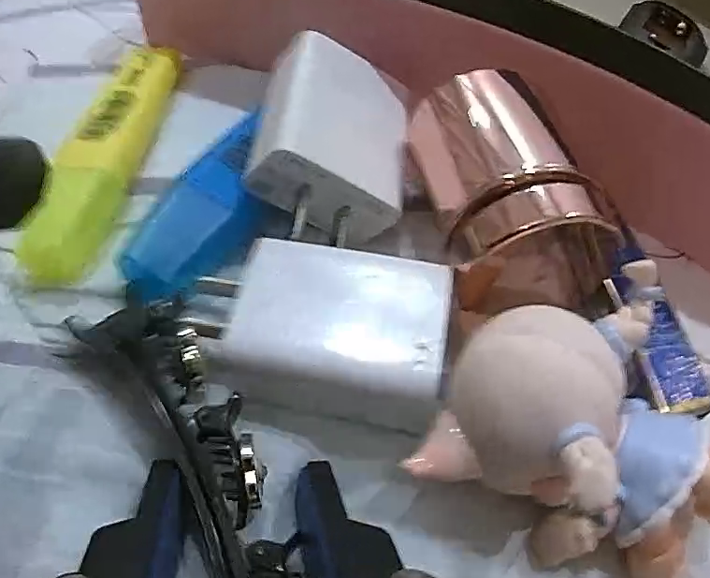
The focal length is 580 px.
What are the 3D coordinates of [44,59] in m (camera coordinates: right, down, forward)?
(-0.125, -0.100, 0.204)

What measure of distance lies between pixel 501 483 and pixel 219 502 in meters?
0.056

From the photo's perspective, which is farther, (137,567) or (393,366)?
(393,366)

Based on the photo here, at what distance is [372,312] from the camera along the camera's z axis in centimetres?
12.5

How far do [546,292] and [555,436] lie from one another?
0.036 m

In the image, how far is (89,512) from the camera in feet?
0.353

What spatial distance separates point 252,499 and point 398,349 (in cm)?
4.3

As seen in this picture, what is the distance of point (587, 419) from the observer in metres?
0.102

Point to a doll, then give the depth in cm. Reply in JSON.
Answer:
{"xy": [573, 433], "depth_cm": 10.0}

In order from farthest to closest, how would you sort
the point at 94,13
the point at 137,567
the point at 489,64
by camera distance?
the point at 94,13 > the point at 489,64 > the point at 137,567

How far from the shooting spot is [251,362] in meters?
0.119

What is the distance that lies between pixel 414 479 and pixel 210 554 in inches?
1.82

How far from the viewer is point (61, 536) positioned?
104 mm

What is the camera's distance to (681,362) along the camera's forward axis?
0.434 feet

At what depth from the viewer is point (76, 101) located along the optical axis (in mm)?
188

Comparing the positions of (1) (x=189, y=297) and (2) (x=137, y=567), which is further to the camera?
(1) (x=189, y=297)

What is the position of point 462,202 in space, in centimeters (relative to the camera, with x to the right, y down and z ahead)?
(2.5, -2.0, 13.3)

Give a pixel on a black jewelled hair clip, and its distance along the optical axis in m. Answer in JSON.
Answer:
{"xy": [213, 443], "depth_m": 0.113}

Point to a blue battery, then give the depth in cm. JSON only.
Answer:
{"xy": [672, 359], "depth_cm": 13.2}

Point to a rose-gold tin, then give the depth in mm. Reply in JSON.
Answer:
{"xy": [510, 171], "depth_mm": 129}

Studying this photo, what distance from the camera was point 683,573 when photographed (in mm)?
110
